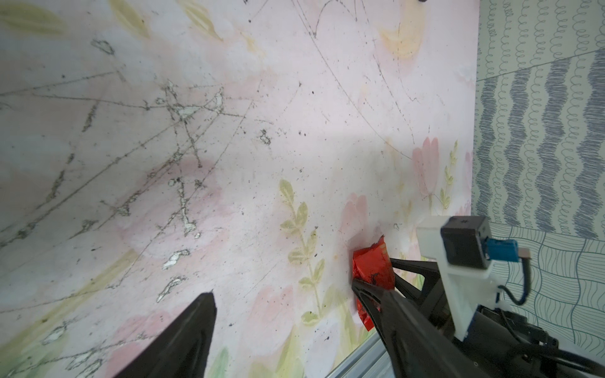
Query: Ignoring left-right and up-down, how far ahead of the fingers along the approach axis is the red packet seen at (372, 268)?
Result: 127mm more.
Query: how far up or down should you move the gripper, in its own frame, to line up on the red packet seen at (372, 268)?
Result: You'd move 117mm down.
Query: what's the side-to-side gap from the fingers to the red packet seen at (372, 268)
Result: It comes to 92mm right.
